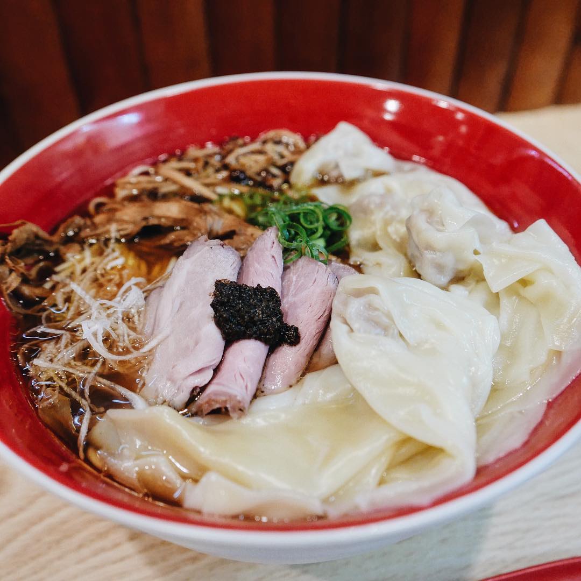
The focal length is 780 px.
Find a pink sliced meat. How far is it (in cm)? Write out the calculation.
Pixel: (245, 351)
Edges: (225, 407), (274, 227)
Size in the image = √((274 − 225)² + (407 − 227)²) = 187 px
True size ≈ 5.9 cm
Depth = focal length × true size ÷ size in the image = 780 × 5.9 ÷ 187 = 24.6 cm
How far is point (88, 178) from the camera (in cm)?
32.4
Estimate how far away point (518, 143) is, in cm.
30.2
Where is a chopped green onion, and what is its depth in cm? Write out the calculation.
Pixel: (295, 220)
Edges: (222, 195), (347, 240)
Size in the image = √((347 − 222)² + (240 − 195)²) = 133 px
True size ≈ 5.3 cm
Depth = focal length × true size ÷ size in the image = 780 × 5.3 ÷ 133 = 31.1 cm
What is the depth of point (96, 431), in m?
0.243
